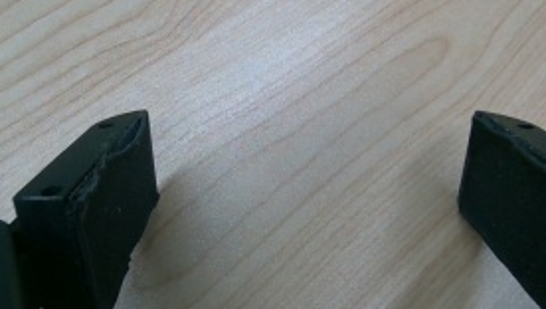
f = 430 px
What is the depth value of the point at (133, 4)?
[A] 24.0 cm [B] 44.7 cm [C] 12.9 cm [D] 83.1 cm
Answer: [C]
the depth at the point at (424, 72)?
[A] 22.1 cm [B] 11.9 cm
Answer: [B]
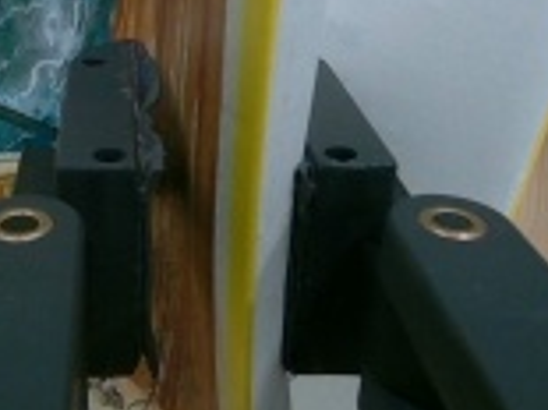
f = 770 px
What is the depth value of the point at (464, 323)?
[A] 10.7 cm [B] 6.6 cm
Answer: [B]
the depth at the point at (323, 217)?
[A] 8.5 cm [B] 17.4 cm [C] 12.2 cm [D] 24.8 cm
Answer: [A]
